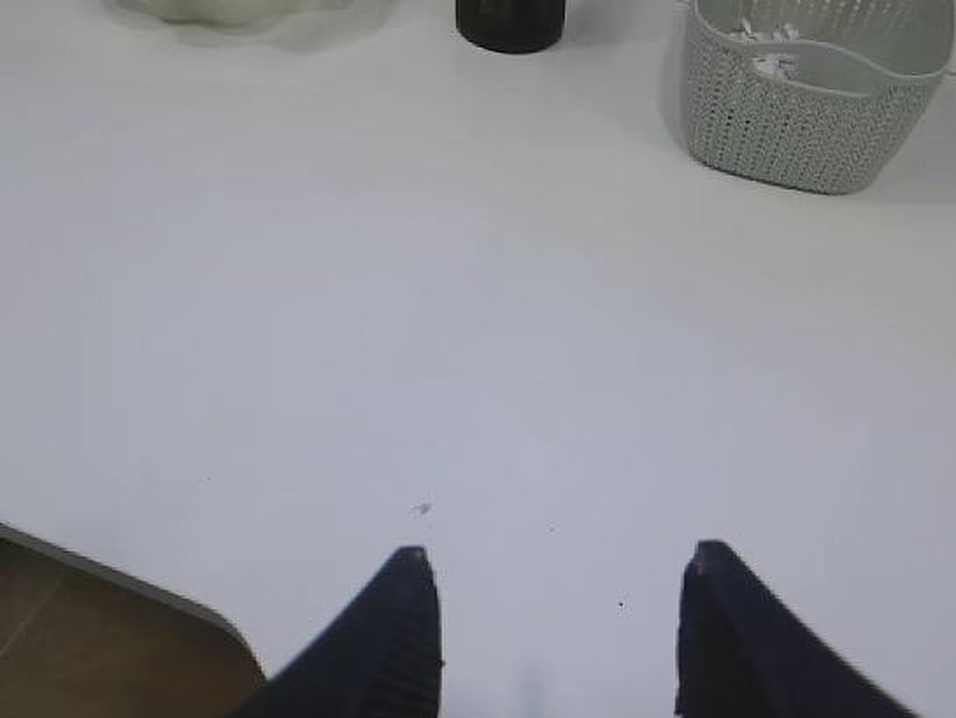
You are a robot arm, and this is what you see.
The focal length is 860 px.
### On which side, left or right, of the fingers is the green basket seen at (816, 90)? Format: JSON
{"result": "right"}

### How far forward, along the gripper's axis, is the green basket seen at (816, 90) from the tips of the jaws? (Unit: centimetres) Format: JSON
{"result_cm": 39.9}

